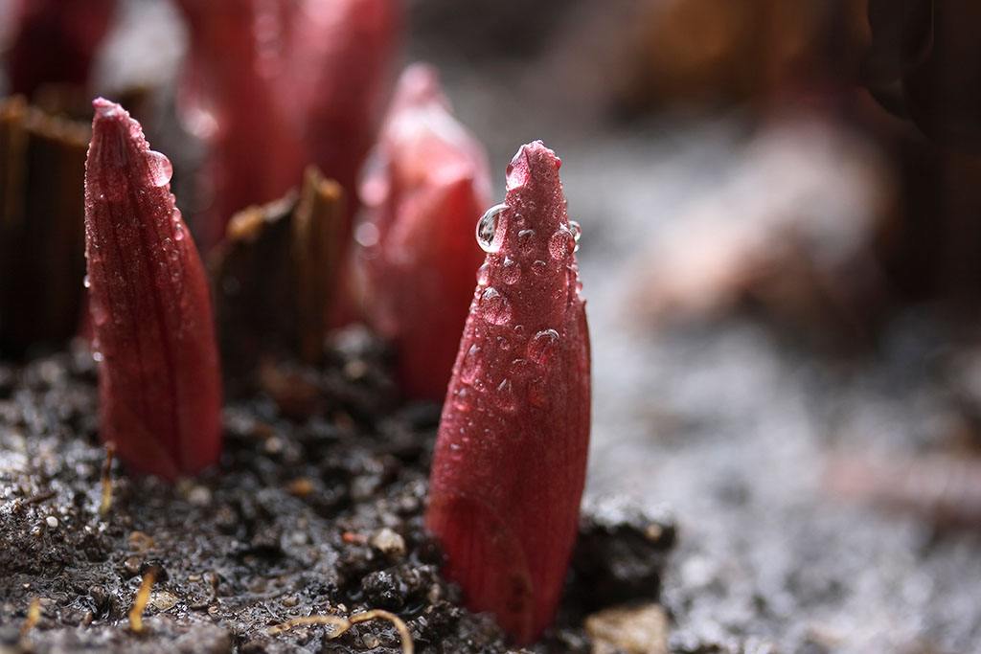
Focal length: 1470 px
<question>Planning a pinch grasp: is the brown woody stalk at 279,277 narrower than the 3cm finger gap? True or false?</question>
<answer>true</answer>
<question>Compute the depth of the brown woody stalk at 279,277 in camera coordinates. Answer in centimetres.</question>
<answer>15.1cm</answer>
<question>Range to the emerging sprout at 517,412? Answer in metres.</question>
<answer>0.123m</answer>
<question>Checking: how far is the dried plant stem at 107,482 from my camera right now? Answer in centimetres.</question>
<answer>13.1cm</answer>
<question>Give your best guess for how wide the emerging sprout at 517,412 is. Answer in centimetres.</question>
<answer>1.2cm</answer>
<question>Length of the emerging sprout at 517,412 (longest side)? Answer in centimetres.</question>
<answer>4.1cm</answer>
